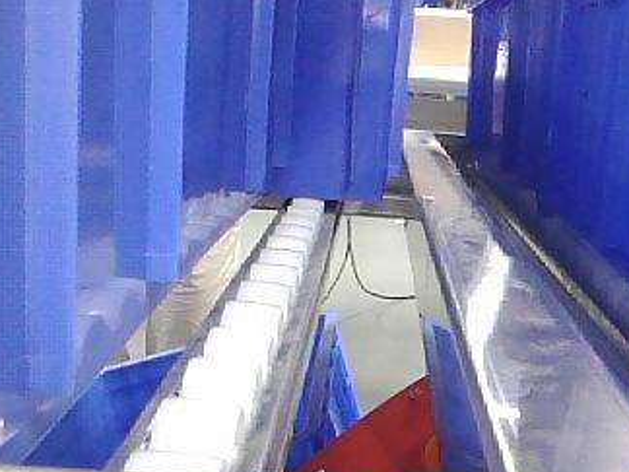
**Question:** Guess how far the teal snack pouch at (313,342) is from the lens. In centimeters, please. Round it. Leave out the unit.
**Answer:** not in this picture

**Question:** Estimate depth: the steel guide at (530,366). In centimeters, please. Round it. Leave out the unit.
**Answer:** 31

